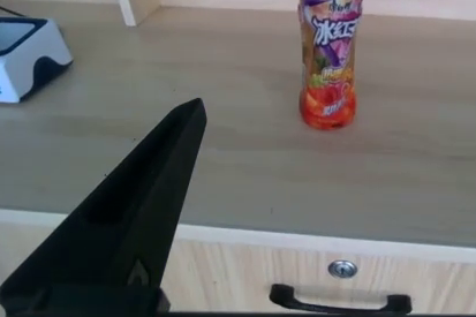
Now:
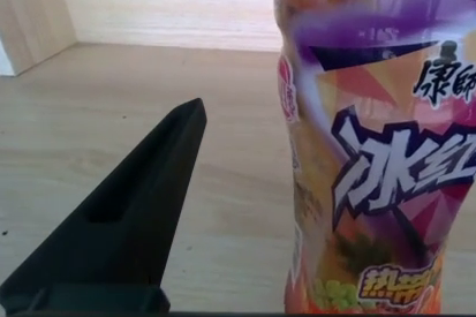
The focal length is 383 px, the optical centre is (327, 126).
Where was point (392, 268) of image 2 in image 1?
[331, 67]
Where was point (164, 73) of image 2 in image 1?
[224, 24]
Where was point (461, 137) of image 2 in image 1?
[341, 22]
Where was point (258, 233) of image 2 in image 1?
[286, 90]
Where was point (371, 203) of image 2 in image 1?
[322, 42]
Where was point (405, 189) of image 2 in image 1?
[330, 38]
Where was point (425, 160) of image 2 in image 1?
[333, 28]
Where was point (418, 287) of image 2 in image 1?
[339, 73]
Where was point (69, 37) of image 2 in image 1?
[157, 3]
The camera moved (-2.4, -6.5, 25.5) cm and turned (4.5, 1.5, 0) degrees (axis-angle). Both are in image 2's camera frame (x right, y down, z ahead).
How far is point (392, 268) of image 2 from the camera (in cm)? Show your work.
In image 1: (331, 67)
Lens distortion: small
With the camera's turn undone = (331, 67) rotated by (-4.5, -1.5, 0) degrees = (321, 97)
Disparity in y = 97 - 268 = -171 px
Pixels from centre = 97 - 126 = -29 px
Depth = (focal length * move down - pixels from centre * move ahead) / disparity = (383 * (-6.5) - (-29) * 25.5) / (-171) = (-2489.5 - (-739.5)) / (-171) = -1750 / (-171) = 10.2 cm
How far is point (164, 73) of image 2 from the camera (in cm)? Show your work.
In image 1: (224, 24)
Lens distortion: small
With the camera's turn undone = (224, 24) rotated by (-4.5, -1.5, 0) degrees = (215, 55)
Disparity in x = 215 - 164 = 51 px
Pixels from centre = 215 - 327 = -112 px
Depth = (focal length * move right - pixels from centre * move ahead) / disparity = (383 * (-2.4) - (-112) * 25.5) / 51 = (-919.2 - (-2856)) / 51 = 1936.8 / 51 = 38.0 cm
